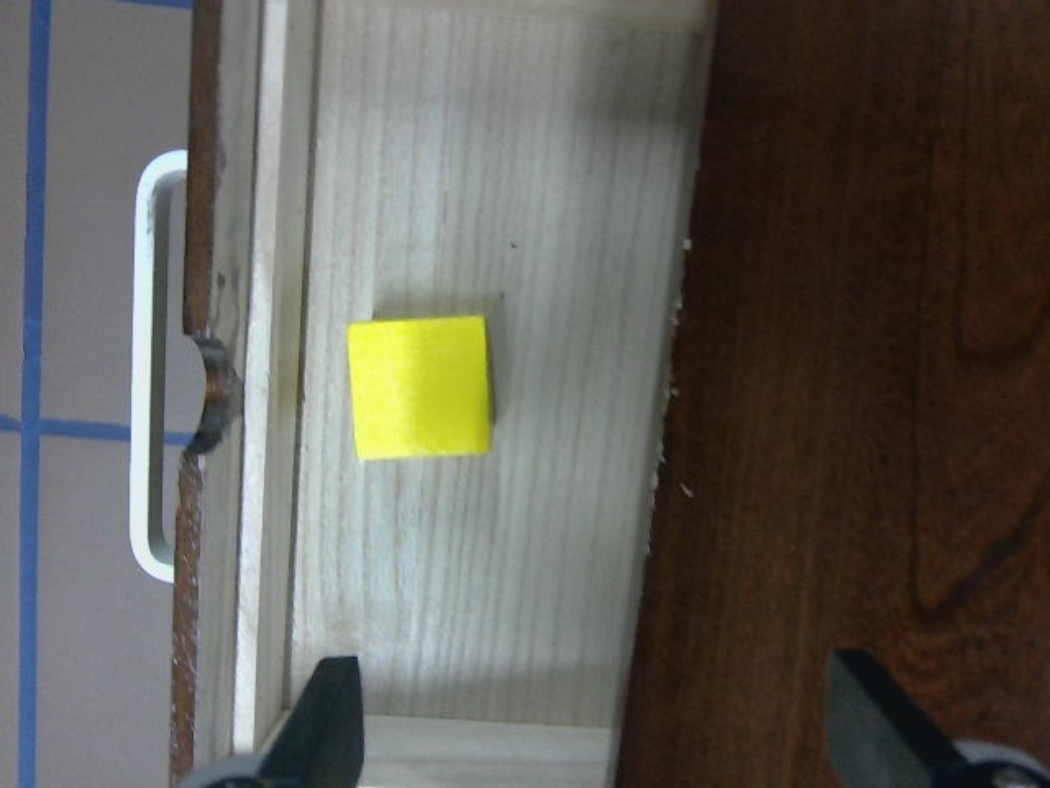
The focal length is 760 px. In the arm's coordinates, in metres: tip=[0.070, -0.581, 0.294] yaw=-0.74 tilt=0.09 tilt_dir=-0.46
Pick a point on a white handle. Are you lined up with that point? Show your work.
White handle: pixel (166, 171)
Spot straight below the gripper: (527, 495)
Error right in the picture ≈ -0.132 m
Error up in the picture ≈ 0.131 m
Picture right, in the arm's axes = (cos(yaw), sin(yaw)) = (cos(-0.74), sin(-0.74)) = (0.738, -0.674)
Picture up, in the arm's axes = (-sin(yaw), cos(yaw)) = (0.674, 0.738)
Move = error right * picture right + error up * picture up = -0.132 * (0.738, -0.674) + 0.131 * (0.674, 0.738) = (-0.009, 0.186) m
Target = tip + move = (0.070, -0.581) + (-0.009, 0.186) = (0.061, -0.395) m
Length of the move = sqrt((-0.009)^2 + 0.186^2) = 0.186 m
Lined up (within 0.02 m)? 0.186 >= 0.02, so no
